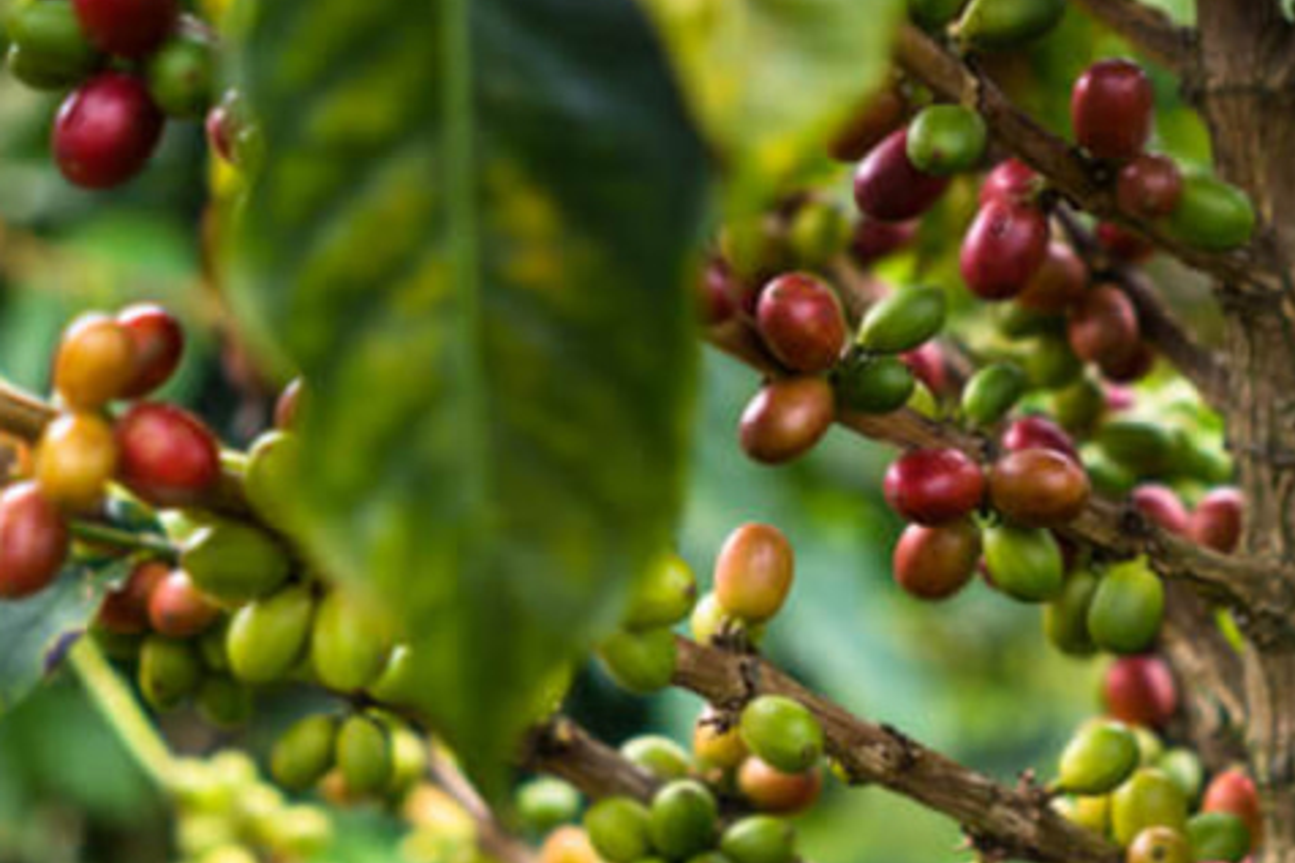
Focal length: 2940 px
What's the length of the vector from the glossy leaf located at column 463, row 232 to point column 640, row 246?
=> Roughly 1.7 centimeters
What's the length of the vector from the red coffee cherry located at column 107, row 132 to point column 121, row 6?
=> Roughly 1.6 centimeters
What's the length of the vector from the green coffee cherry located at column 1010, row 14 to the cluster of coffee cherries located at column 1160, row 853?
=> Roughly 12.8 centimeters
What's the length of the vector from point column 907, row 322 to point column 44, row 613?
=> Roughly 12.8 centimeters
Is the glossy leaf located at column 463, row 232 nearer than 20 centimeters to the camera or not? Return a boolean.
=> False
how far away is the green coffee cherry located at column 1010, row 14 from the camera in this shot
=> Roughly 41.4 centimeters
